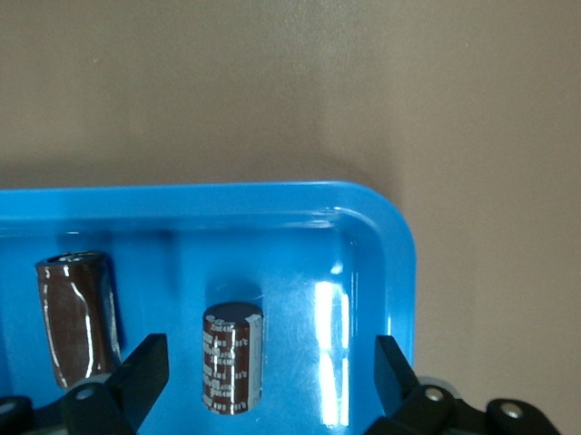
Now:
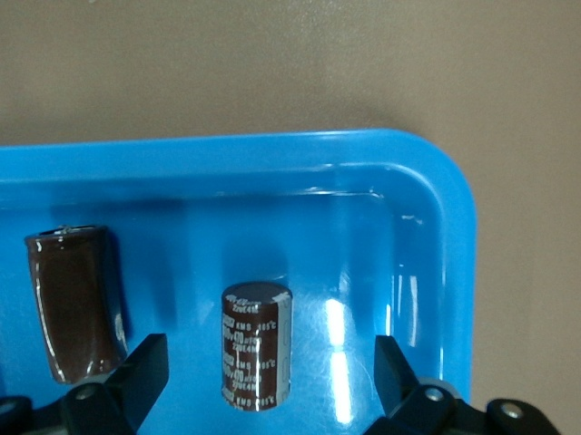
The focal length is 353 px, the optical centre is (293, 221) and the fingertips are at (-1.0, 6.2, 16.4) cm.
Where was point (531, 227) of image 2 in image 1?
[474, 256]
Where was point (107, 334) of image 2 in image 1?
[104, 347]
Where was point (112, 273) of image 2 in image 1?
[109, 293]
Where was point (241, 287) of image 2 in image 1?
[219, 308]
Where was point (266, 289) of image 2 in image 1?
[241, 310]
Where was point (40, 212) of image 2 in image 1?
[46, 239]
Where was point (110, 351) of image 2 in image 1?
[106, 361]
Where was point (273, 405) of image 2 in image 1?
[245, 410]
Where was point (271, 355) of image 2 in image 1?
[244, 367]
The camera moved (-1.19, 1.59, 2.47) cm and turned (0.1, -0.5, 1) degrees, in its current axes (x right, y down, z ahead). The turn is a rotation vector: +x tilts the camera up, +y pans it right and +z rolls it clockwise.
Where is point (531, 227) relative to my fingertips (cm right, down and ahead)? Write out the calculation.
In image 1: (474, 256)
Lens distortion: small
Without the rotation = (474, 256) rotated by (-0.1, 0.5, -1) degrees = (479, 254)
Disparity in x = 479 - 531 = -52 px
Pixels from centre = 479 - 293 = 186 px
Depth = (focal length * move right - pixels from centre * move ahead) / disparity = (353 * (-1.19) - 186 * 2.47) / (-52) = (-420.07 - 459.42) / (-52) = -879.49 / (-52) = 16.9 cm
Right of the camera = (x - centre x) * depth / focal length = (531 - 293) * 16.9 / 353 = 11.4 cm
Down from the camera = (y - centre y) * depth / focal length = (227 - 221) * 16.9 / 353 = 0.3 cm
From the fingertips = (right, down, depth) - fingertips = (11.4, 0.3, 16.9) - (-1.0, 6.2, 16.4) = (12.4, -5.9, 0.5) cm
Between the fingers? no
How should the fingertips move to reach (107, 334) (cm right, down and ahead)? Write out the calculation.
In image 1: (104, 347)
Lens distortion: small
Without the rotation = (104, 347) rotated by (-0.1, 0.5, -1) degrees = (110, 350)
Disparity in y = 350 - 334 = 16 px
Pixels from centre = 350 - 221 = 129 px
Depth = (focal length * move down - pixels from centre * move ahead) / disparity = (353 * 1.59 - 129 * 2.47) / 16 = (561.27 - 318.63) / 16 = 242.64 / 16 = 15.2 cm
Right of the camera = (x - centre x) * depth / focal length = (107 - 293) * 15.2 / 353 = -8.0 cm
Down from the camera = (y - centre y) * depth / focal length = (334 - 221) * 15.2 / 353 = 4.9 cm
From the fingertips = (right, down, depth) - fingertips = (-8.0, 4.9, 15.2) - (-1.0, 6.2, 16.4) = (-7.0, -1.3, -1.2) cm
Between the fingers? no
